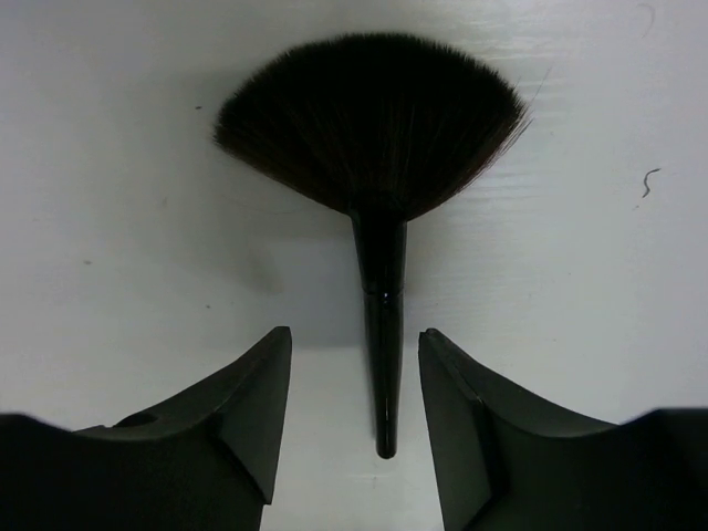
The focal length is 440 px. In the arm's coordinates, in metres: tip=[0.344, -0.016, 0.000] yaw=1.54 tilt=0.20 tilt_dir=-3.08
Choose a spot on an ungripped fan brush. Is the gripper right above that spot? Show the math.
Ungripped fan brush: at (371, 122)
Going straight down, the gripper lands at: (355, 300)
Error right in the picture ≈ 0.005 m
Error up in the picture ≈ 0.070 m
Picture right, in the arm's axes = (cos(yaw), sin(yaw)) = (cos(1.54), sin(1.54)) = (0.031, 1.000)
Picture up, in the arm's axes = (-sin(yaw), cos(yaw)) = (-1.000, 0.031)
Move = error right × picture right + error up × picture up = 0.005 × (0.031, 1.000) + 0.070 × (-1.000, 0.031) = (-0.070, 0.007) m
New position = tip + move = (0.344, -0.016) + (-0.070, 0.007) = (0.274, -0.009) m
Distance to move = √((-0.070)² + 0.007²) = 0.070 m
Lined up (within 0.02 m)? 0.070 ≥ 0.02, so no
